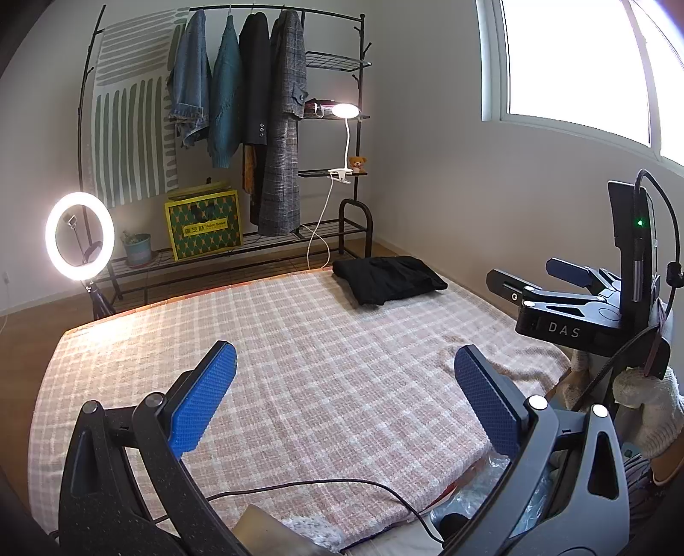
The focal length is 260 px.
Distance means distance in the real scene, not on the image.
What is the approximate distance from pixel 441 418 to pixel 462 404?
0.050 metres

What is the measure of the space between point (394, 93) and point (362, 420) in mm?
1928

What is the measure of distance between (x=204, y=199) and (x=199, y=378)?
110.0 centimetres

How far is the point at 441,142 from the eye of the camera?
4.324ft

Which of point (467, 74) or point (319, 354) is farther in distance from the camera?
point (467, 74)

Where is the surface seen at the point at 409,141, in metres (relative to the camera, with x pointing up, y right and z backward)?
(0.867, 0.448, -1.544)

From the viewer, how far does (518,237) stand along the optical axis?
3.393 feet

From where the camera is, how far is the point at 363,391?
16.02 inches

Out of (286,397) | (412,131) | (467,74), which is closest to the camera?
(286,397)

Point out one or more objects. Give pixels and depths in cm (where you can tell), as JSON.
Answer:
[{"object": "pink plaid blanket", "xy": [299, 368], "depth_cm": 44.7}, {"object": "folded black garment", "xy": [388, 280], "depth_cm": 68.3}, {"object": "black cable", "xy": [325, 481]}, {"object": "lit ring light", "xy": [80, 236]}]

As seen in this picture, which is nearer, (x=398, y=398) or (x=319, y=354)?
(x=398, y=398)

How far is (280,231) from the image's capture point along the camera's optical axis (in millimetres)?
1048

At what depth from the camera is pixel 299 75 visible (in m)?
0.824

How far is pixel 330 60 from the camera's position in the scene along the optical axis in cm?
104.8

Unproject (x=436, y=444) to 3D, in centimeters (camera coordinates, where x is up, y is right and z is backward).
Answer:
(-24.9, 13.7, -30.4)

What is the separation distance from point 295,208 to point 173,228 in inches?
21.88

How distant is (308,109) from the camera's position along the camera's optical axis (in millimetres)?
1078

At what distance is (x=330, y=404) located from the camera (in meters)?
0.379
